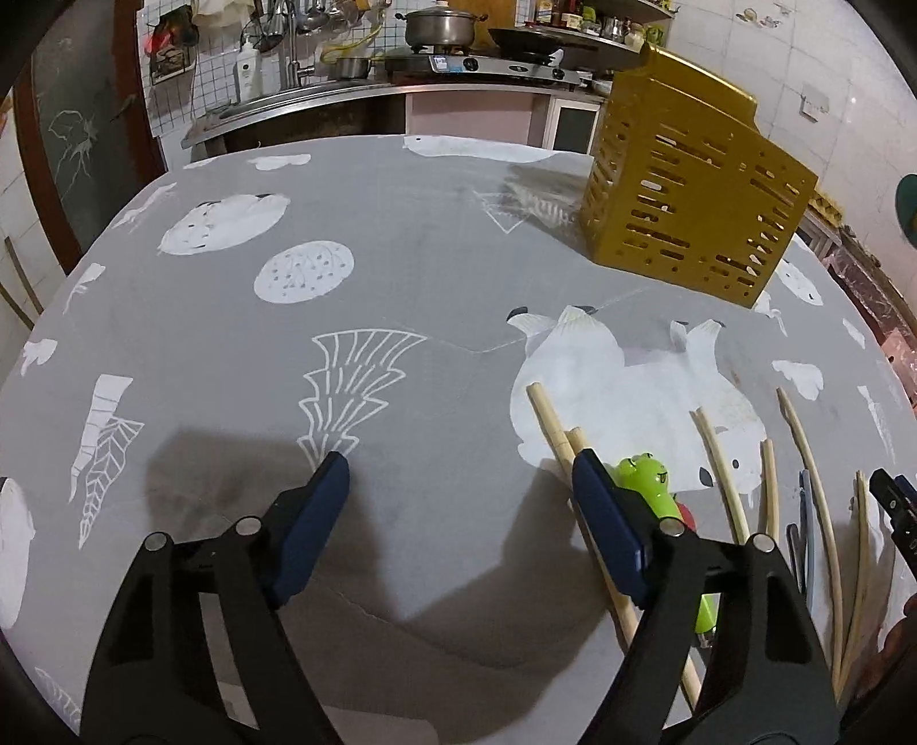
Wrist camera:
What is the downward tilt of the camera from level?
53°
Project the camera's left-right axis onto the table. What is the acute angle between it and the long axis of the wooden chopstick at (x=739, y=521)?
82°
